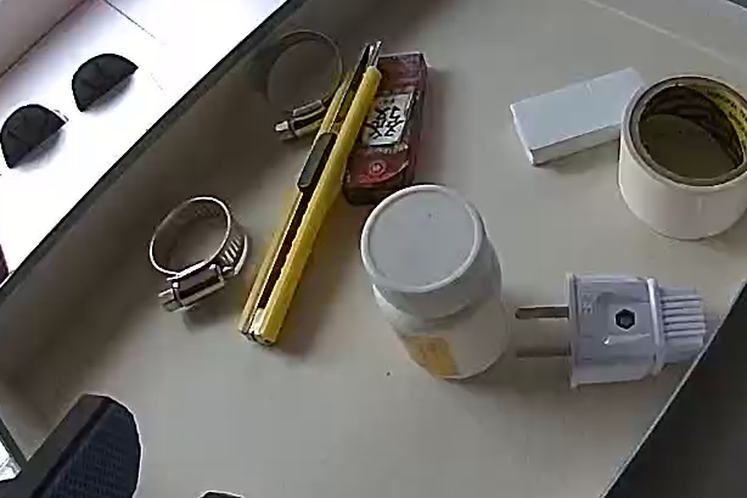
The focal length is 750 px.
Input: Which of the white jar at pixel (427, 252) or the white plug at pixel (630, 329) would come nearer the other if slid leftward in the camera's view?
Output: The white plug.
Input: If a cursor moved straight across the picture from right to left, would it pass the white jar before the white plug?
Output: No.
